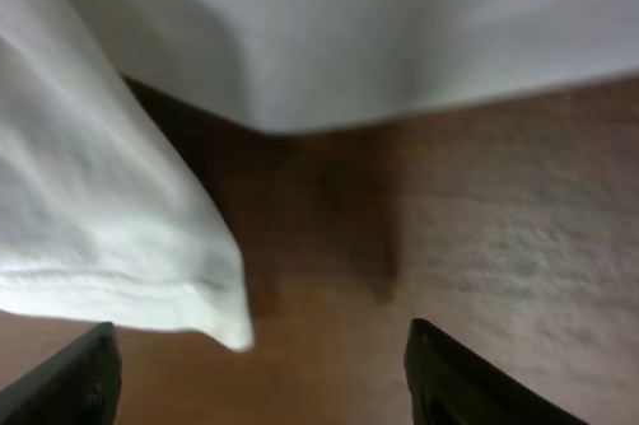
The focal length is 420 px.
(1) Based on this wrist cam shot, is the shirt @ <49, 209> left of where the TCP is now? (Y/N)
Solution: Y
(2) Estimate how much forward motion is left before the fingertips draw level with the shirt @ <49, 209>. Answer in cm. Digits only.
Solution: 2.2
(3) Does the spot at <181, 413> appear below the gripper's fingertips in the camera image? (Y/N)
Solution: Y
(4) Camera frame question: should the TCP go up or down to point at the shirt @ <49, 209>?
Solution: up
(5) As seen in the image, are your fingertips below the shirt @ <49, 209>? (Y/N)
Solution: Y
